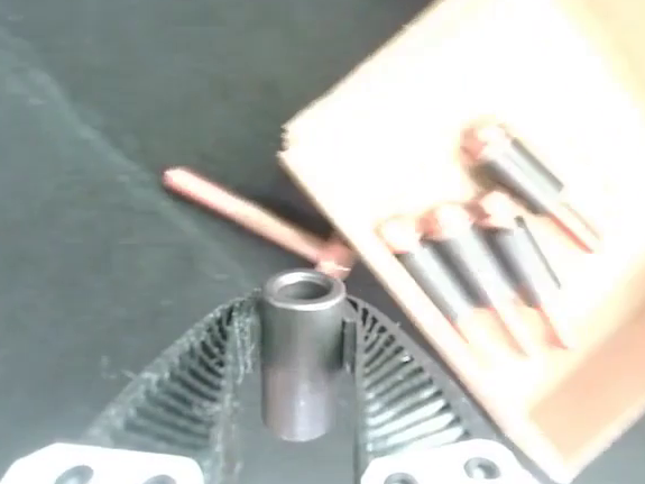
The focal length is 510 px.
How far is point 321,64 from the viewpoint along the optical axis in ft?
0.665

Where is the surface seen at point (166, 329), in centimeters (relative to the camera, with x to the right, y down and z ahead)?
(-6.1, 3.4, 20.0)

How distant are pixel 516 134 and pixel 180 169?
0.447 ft

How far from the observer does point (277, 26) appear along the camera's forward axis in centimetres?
19.9

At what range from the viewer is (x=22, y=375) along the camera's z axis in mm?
194

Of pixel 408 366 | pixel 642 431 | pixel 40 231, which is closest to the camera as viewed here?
pixel 408 366

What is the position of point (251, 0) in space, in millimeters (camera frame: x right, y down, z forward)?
(-28, -95, 197)

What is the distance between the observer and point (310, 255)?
0.205 metres

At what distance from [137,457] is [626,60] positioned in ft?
0.783

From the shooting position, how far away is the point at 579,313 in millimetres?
228

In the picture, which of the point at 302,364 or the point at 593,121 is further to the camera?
the point at 593,121

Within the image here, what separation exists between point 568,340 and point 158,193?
0.601 feet

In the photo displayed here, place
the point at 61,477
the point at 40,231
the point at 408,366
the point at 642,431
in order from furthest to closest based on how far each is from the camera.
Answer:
the point at 642,431, the point at 40,231, the point at 408,366, the point at 61,477

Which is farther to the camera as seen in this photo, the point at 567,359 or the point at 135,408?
the point at 567,359

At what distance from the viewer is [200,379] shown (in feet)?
0.324

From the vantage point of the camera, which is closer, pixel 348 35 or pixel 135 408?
pixel 135 408

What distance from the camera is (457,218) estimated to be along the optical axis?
0.673 ft

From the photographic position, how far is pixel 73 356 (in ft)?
0.642

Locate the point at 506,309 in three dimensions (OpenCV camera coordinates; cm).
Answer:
(7.7, 2.8, 21.7)

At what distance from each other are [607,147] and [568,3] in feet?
0.207

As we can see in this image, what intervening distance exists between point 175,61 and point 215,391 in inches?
5.63

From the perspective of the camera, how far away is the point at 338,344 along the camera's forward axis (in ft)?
0.404
